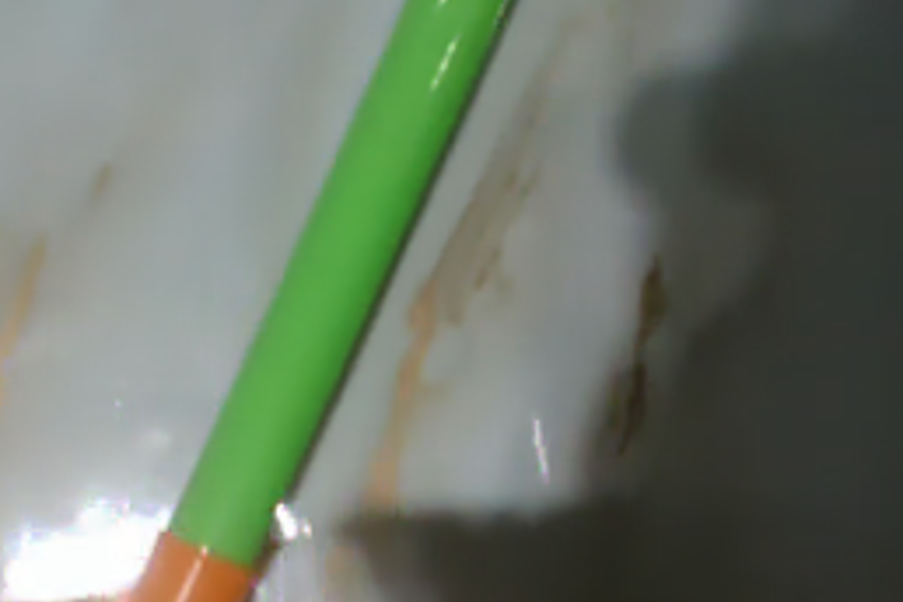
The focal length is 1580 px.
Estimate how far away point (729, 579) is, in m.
0.349
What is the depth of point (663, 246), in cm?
34.4
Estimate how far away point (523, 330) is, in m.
0.345
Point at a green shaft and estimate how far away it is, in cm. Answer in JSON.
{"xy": [414, 103], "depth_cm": 31.5}
